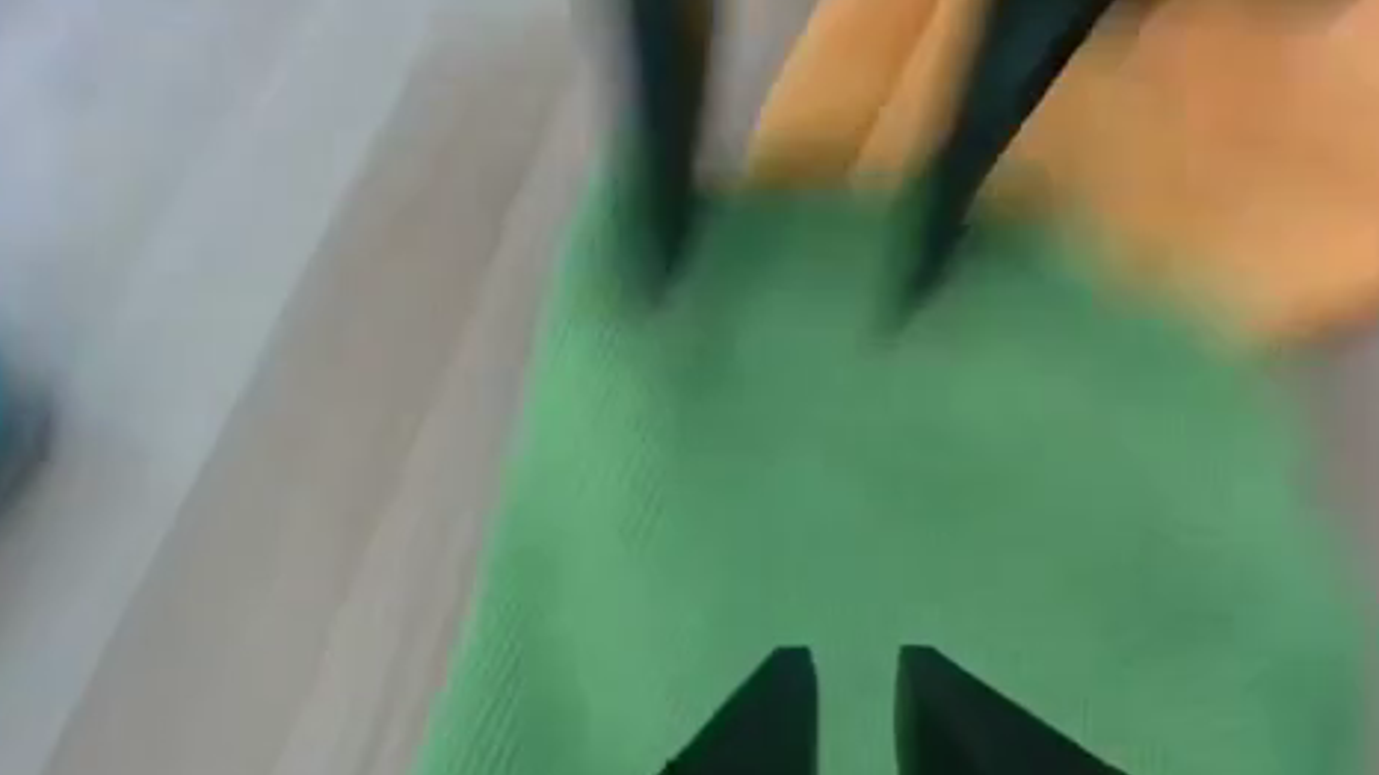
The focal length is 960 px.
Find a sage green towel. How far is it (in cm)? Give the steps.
Position in the image: (992, 477)
Edges: (499, 521), (1358, 765)
Apparent span = √((1358 - 499)² + (765 - 521)²) = 893 px
Real span ≈ 17.0 cm
Depth = focal length × real span / apparent span = 960 × 17.0 / 893 = 18.3 cm
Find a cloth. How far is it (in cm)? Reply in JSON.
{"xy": [1309, 146], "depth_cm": 22.5}
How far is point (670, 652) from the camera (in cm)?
18.6
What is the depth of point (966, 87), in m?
0.149
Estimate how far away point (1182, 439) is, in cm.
19.9
